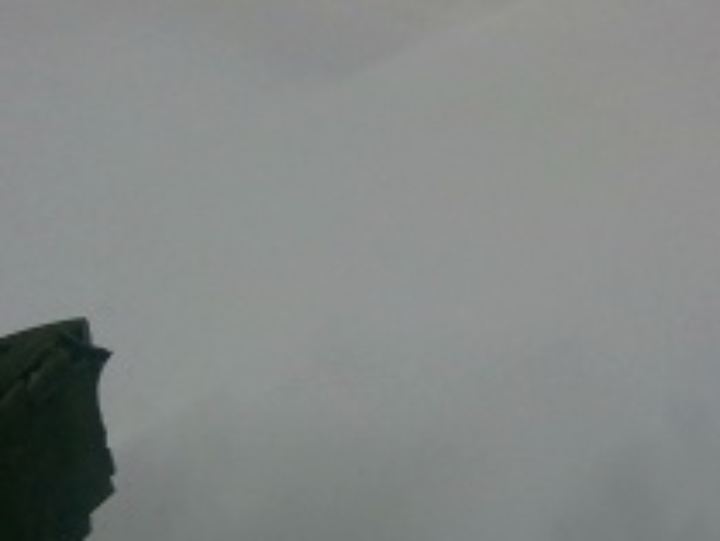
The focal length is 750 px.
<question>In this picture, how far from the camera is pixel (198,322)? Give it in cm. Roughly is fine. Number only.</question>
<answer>17</answer>
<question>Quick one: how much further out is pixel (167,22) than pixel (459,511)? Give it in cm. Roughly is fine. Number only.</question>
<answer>13</answer>
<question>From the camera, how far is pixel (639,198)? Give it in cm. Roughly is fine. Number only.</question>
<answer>22</answer>
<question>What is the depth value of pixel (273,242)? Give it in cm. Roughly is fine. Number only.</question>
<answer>20</answer>
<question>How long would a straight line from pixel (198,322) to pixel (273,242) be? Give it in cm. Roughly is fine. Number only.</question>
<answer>3</answer>
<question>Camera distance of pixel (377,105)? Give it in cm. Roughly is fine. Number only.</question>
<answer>24</answer>
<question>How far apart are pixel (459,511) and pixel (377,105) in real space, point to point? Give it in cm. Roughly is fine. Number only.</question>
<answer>14</answer>
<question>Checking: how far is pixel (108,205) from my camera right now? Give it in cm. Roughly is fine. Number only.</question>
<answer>20</answer>
